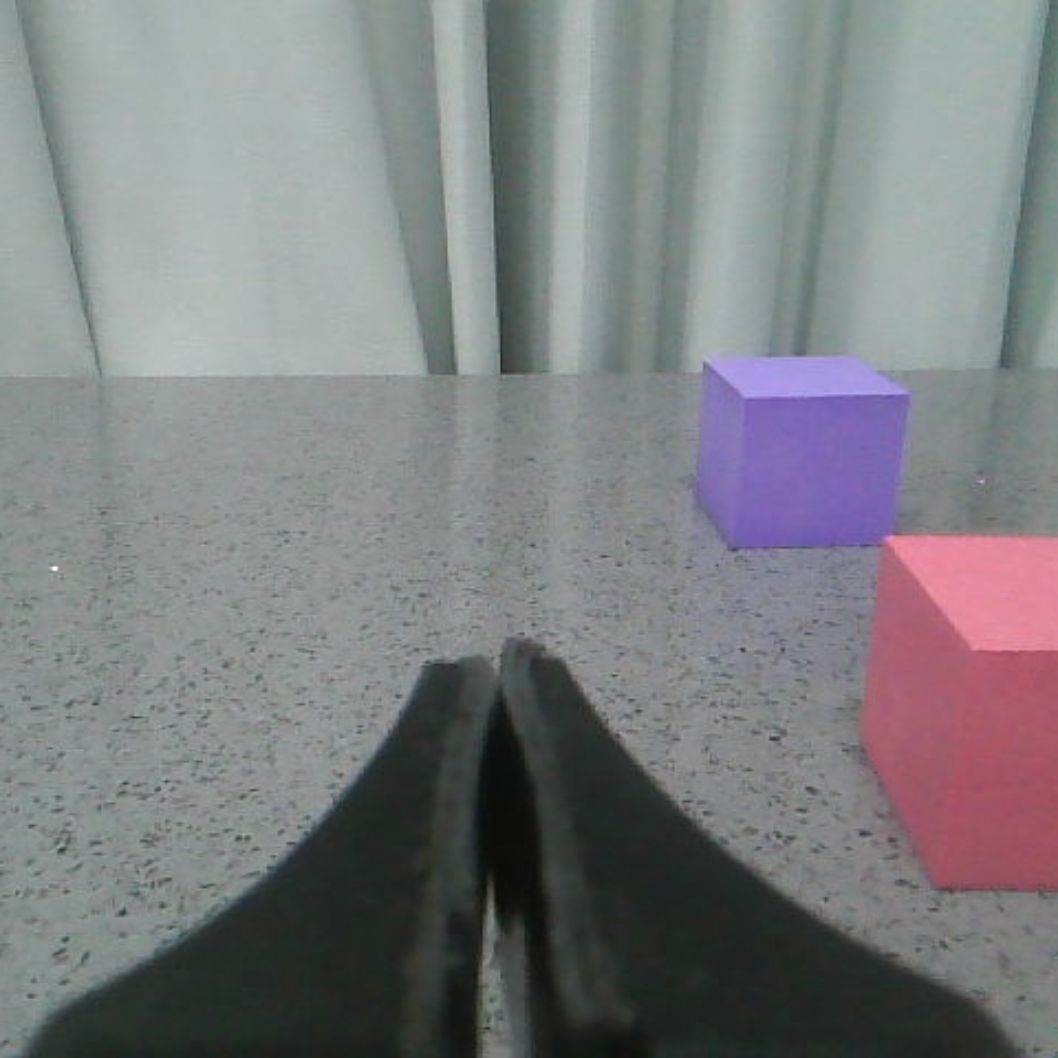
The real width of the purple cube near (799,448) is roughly 7.9cm.
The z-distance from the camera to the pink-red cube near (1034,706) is 21.9cm.
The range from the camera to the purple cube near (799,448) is 39.4cm.
